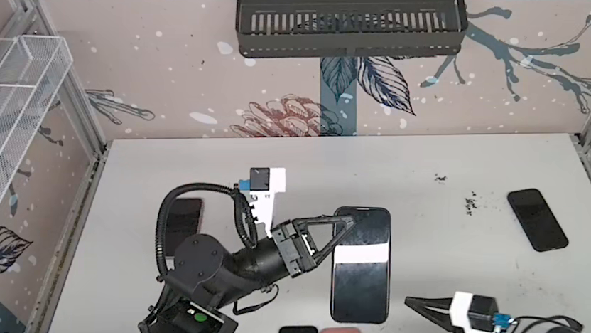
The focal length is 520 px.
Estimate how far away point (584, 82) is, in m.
1.181
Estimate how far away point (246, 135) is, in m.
1.292
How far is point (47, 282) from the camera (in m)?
1.063
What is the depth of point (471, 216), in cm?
110.7
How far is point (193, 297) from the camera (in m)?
0.565
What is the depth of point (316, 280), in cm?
66.0
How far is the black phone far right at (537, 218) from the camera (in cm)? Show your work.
Endpoints: (521, 188), (553, 249)
Physical size ~ 15.1 cm
Size in the image = sqrt((553 - 521)**2 + (249 - 188)**2) = 69 px
Distance = focal length * physical size / size in the image = 520 * 15.1 / 69 = 113.8 cm
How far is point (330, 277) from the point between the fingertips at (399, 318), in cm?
10.9
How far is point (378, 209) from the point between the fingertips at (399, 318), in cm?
14.6
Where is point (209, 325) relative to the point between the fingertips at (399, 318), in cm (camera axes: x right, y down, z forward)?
-23.7, -0.8, -6.3
